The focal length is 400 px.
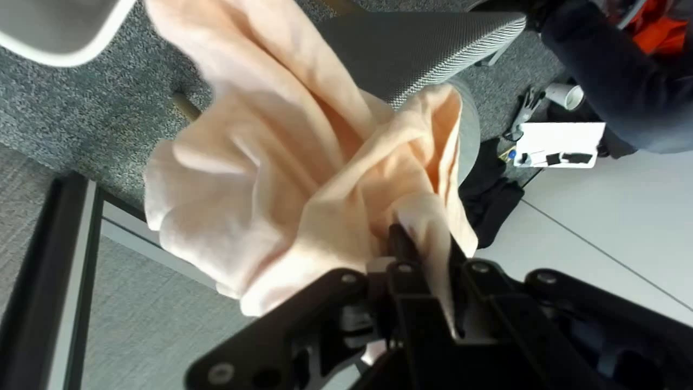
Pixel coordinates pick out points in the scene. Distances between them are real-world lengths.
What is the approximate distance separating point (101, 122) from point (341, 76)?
3.143 feet

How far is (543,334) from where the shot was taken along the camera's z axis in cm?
8.9

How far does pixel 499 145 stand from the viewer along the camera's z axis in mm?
1612

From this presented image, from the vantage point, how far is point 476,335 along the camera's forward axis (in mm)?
114

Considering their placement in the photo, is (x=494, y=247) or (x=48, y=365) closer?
(x=48, y=365)

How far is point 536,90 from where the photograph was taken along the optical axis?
151.3cm

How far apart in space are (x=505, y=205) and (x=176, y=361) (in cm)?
141.7

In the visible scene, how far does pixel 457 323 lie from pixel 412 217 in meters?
0.042

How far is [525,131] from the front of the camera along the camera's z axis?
1.605 m

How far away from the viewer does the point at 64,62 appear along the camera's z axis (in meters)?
0.201

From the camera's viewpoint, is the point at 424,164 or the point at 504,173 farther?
the point at 504,173

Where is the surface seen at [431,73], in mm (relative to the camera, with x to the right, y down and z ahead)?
(69, -101, 326)

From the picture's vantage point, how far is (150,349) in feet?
4.275

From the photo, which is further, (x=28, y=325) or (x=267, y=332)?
(x=28, y=325)

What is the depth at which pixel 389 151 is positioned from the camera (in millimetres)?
172

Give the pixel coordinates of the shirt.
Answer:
[281,163]

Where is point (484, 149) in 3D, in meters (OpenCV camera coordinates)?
(0.540, -0.188, 1.566)

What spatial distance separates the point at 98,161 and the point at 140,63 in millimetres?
266
